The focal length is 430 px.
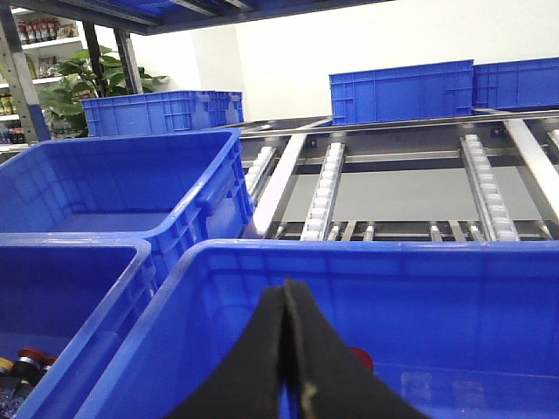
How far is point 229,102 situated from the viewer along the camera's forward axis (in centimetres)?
199.7

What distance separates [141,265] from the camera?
449 millimetres

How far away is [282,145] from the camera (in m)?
1.10

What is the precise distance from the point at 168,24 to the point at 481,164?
177.6cm

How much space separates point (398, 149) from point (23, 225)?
2.731 ft

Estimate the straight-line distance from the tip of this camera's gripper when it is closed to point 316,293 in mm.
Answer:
338

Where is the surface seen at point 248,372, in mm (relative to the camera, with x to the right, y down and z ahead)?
(-5, 30, 74)

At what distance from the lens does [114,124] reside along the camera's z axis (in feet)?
5.48

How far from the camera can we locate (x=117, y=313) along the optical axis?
1.326 ft

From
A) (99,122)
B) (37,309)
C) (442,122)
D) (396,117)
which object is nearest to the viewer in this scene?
(37,309)

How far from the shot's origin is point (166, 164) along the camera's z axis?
2.675ft

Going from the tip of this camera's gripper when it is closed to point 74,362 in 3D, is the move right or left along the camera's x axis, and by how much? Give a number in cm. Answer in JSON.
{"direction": "left", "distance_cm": 16.4}

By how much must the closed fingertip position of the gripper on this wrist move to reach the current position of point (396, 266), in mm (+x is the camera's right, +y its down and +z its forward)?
(109, 31, 289)

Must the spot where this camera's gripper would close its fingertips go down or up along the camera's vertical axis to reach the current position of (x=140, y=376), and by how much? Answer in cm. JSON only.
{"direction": "down", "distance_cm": 10.9}

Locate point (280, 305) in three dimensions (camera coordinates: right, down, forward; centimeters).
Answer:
(0.1, 2.5, 9.9)

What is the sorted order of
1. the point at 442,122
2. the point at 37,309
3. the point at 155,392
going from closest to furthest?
the point at 155,392 → the point at 37,309 → the point at 442,122

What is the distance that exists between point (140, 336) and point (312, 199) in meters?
0.53

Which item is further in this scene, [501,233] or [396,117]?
[396,117]

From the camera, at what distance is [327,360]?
7.7 centimetres

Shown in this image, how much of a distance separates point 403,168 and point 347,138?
0.518 ft

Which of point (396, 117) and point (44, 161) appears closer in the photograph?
point (44, 161)

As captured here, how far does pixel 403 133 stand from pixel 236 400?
1047mm

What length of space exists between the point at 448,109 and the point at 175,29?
1.41 meters

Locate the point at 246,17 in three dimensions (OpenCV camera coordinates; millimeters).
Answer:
(-141, -853, 2032)

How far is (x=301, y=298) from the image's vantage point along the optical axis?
10.4 centimetres

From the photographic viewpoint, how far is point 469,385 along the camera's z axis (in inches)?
17.41

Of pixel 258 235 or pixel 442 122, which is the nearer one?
pixel 258 235
